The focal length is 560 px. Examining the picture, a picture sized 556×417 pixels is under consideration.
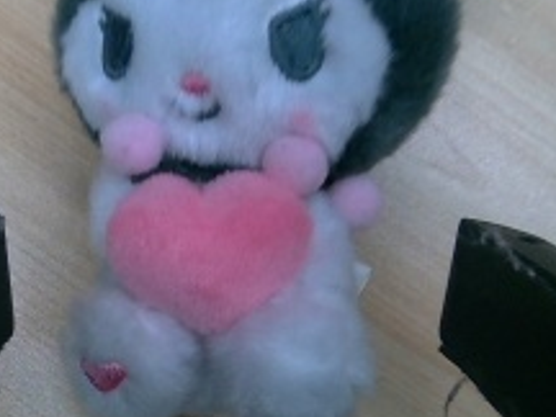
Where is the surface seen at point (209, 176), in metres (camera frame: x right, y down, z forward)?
(-0.011, -0.005, 0.090)

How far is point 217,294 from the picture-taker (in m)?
0.081

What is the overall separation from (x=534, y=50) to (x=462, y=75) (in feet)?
0.061

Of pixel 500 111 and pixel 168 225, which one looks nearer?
pixel 168 225

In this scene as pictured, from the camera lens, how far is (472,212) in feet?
0.468

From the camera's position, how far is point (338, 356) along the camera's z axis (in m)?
0.084

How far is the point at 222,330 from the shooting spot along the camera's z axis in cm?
8.3

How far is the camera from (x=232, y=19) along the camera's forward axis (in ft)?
0.280

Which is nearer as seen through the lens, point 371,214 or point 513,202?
point 371,214

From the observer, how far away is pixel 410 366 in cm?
13.7

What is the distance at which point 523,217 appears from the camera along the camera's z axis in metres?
0.144

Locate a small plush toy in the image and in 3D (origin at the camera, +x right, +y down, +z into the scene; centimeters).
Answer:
[227,176], at (-0.8, -0.5, 8.8)

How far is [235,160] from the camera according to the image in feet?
0.296

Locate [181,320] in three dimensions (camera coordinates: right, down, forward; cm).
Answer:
(-1.5, 1.7, 8.3)

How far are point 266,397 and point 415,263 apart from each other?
69mm

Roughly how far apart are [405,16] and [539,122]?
70 mm

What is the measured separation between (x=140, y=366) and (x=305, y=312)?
2.7cm
